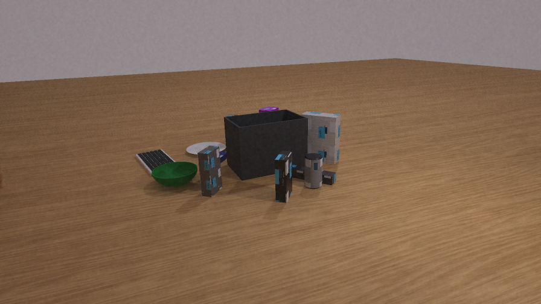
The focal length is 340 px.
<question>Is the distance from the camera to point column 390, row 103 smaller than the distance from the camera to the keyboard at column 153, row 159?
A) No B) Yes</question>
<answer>A</answer>
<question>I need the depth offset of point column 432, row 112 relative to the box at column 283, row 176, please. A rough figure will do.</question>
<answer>4 ft.</answer>
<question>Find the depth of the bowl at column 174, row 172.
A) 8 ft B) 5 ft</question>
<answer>B</answer>
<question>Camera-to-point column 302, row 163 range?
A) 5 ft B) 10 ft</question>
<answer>A</answer>
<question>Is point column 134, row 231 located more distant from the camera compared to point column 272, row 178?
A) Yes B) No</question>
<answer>B</answer>
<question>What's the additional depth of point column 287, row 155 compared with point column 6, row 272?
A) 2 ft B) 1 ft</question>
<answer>B</answer>
